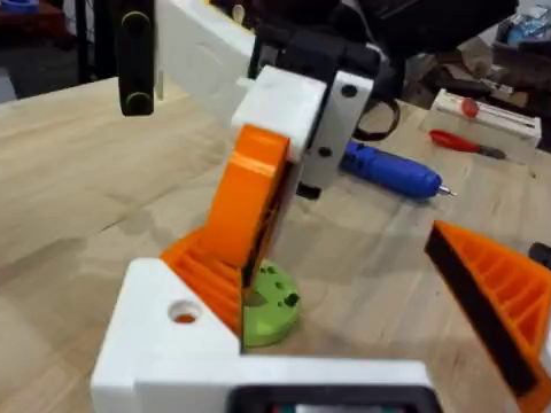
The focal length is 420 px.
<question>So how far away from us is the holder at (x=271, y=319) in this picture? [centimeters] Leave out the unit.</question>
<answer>33.2</answer>
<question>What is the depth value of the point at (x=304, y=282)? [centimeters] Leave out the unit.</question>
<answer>40.5</answer>
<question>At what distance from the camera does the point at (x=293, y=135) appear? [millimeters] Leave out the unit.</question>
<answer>150</answer>
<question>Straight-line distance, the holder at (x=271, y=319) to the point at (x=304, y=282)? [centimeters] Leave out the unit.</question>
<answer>8.1</answer>
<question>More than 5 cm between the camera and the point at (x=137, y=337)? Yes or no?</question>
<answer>Yes</answer>
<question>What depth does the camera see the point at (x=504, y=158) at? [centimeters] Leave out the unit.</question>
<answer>76.3</answer>
